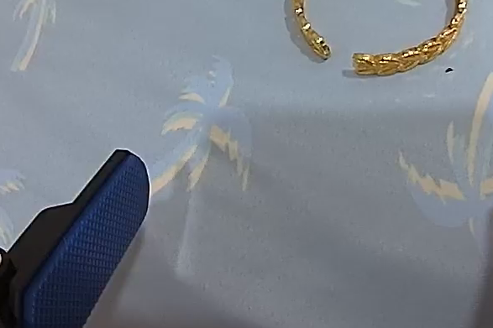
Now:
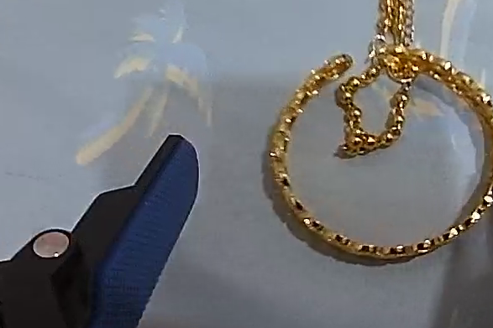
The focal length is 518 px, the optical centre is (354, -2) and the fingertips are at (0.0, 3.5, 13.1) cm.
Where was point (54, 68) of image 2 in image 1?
[107, 116]
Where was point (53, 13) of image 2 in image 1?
[111, 64]
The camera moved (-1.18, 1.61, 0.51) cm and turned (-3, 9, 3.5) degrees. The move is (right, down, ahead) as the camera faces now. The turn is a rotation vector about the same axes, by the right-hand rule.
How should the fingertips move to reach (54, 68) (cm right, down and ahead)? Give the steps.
Match in image 1: (107, 116)
Lens distortion: too large to triangulate
Estimated depth: about 14.1 cm
Right of the camera: about -9.4 cm
Down from the camera: about 2.2 cm
From the fingertips = (right, down, depth) - fingertips = (-9.4, 2.2, 14.1) - (0.0, 3.5, 13.1) = (-9.4, -1.3, 1.0) cm
Between the fingers? no
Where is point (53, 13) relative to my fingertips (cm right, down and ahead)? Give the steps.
Match in image 1: (111, 64)
Lens distortion: too large to triangulate
Estimated depth: about 15.1 cm
Right of the camera: about -10.0 cm
Down from the camera: about 0.5 cm
From the fingertips = (right, down, depth) - fingertips = (-10.0, 0.5, 15.1) - (0.0, 3.5, 13.1) = (-10.0, -3.0, 2.0) cm
Between the fingers? no
